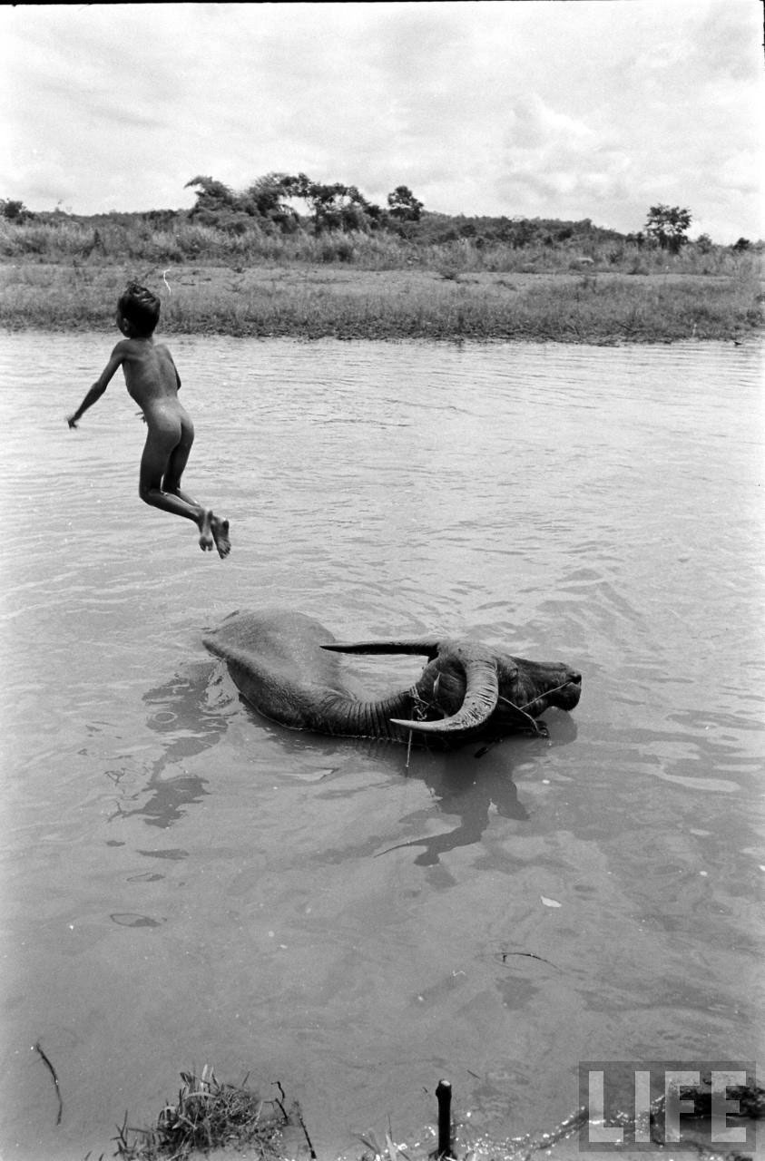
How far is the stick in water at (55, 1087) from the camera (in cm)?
224.4
